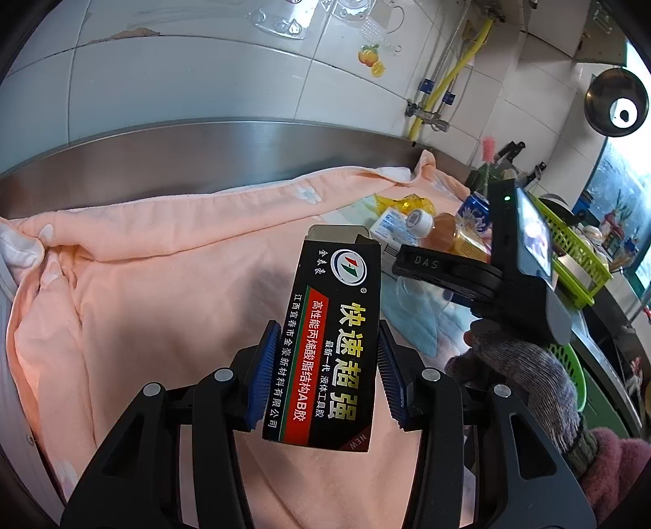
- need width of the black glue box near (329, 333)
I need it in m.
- 0.042 m
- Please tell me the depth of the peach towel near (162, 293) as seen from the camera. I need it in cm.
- 18.6 cm
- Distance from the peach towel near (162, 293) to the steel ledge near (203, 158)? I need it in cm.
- 16.9 cm
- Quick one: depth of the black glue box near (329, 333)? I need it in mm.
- 106 mm
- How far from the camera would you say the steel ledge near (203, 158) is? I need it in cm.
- 25.9 cm
